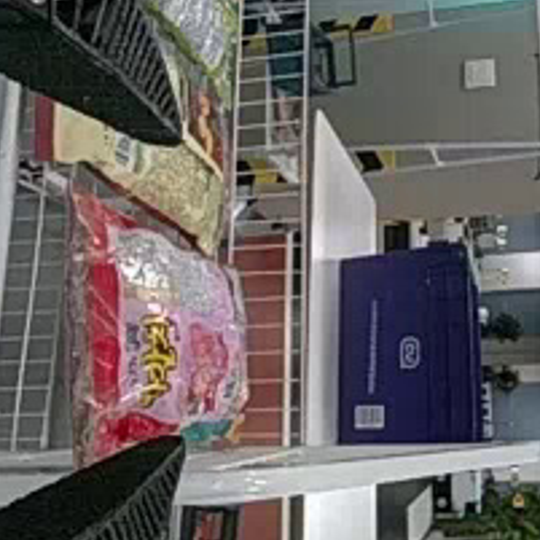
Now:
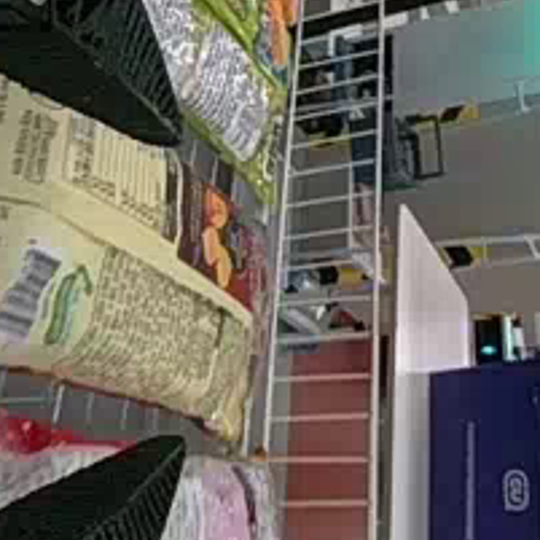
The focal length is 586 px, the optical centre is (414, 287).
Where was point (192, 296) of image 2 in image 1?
[194, 157]
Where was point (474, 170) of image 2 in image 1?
[386, 81]
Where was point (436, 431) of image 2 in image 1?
[345, 307]
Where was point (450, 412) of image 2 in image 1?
[357, 291]
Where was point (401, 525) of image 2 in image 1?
[316, 377]
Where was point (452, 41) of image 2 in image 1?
out of view
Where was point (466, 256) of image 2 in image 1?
[375, 161]
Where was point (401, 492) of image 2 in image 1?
[316, 352]
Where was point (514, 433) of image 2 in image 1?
[410, 308]
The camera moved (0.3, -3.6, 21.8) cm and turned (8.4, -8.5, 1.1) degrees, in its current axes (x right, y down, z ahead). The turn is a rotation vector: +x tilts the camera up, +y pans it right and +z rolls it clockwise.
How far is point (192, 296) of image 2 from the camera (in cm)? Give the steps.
Match in image 1: (194, 157)
Lens distortion: small
With the camera's turn undone = (194, 157) rotated by (-8.4, 8.5, -1.1) degrees = (291, 252)
Shift in x = 291 − 192 = 99 px
Pixels from centre = 291 − 414 = -123 px
Depth = (focal length × move right − pixels from centre × move ahead) ÷ shift = (586 × 0.3 − (-123) × 21.8) ÷ 99 = (175.8 − (-2681.4)) ÷ 99 = 2857.2 ÷ 99 = 28.9 cm
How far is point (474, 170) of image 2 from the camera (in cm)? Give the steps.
Match in image 1: (386, 81)
Lens distortion: small
With the camera's turn undone = (386, 81) rotated by (-8.4, 8.5, -1.1) degrees = (470, 173)
Shift in x = 470 − 474 = -4 px, too small to triangulate
Depth by eye ≈ 234.3 cm
